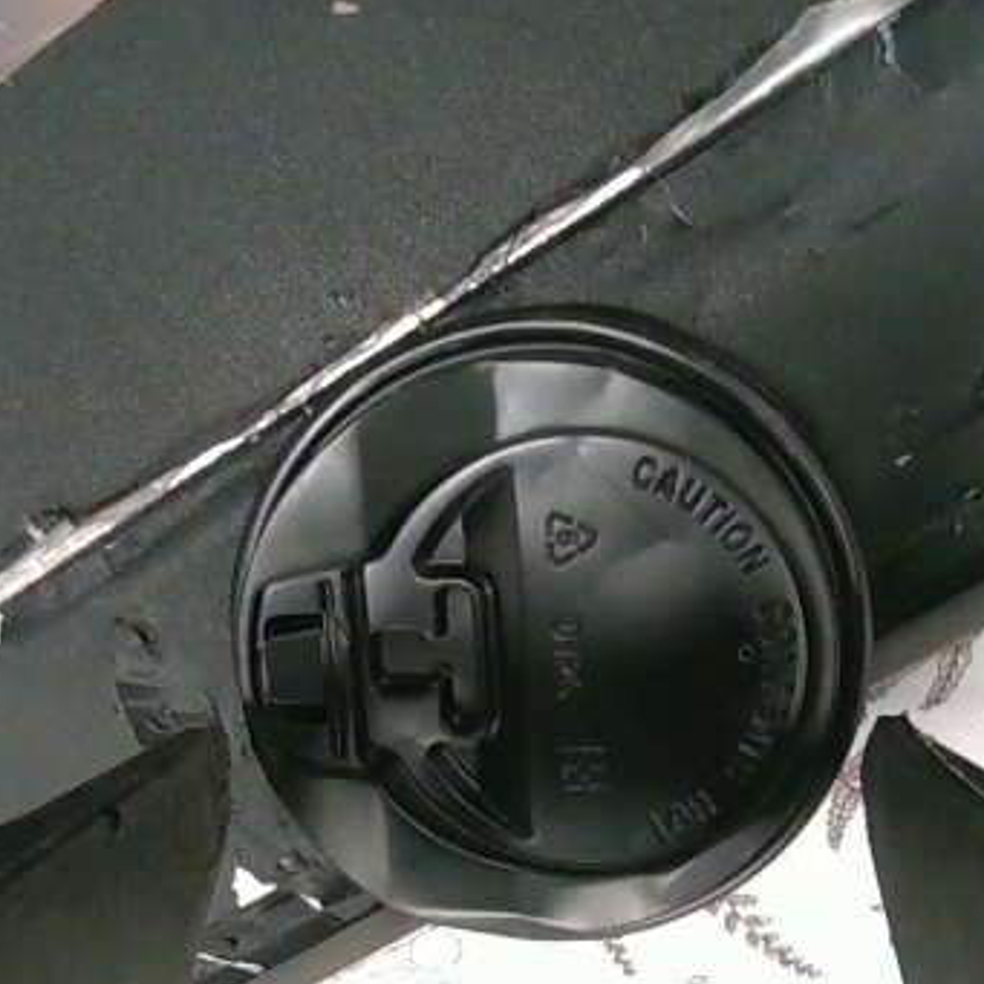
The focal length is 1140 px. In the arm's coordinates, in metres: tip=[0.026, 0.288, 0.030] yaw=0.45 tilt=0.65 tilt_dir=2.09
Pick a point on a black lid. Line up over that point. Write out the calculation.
Black lid: at (558, 601)
Where the gripper would land: (545, 749)
Error right in the picture ≈ 0.001 m
Error up in the picture ≈ 0.020 m
Picture right, in the arm's axes = (cos(yaw), sin(yaw)) = (cos(0.45), sin(0.45)) = (0.900, 0.435)
Picture up, in the arm's axes = (-sin(yaw), cos(yaw)) = (-0.435, 0.900)
Move = error right × picture right + error up × picture up = 0.001 × (0.900, 0.435) + 0.020 × (-0.435, 0.900) = (-0.008, 0.018) m
Target = tip + move = (0.026, 0.288) + (-0.008, 0.018) = (0.018, 0.306) m
Distance to move = √((-0.008)² + 0.018²) = 0.01970 m
Already lined up (within 0.02 m)? 0.01970 < 0.02, so yes
